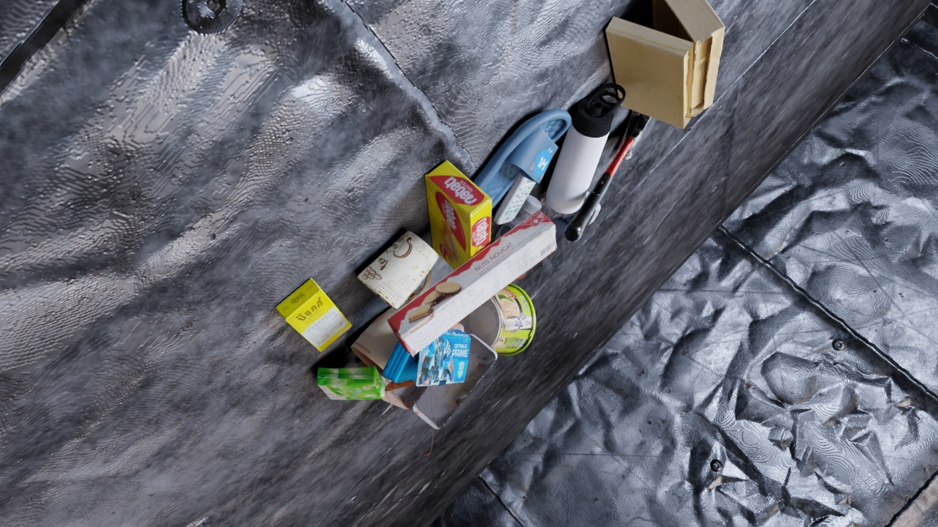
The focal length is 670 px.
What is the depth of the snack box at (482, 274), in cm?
96.6
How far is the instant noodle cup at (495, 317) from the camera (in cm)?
132.3
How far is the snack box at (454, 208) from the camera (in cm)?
96.4
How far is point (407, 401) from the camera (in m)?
1.179
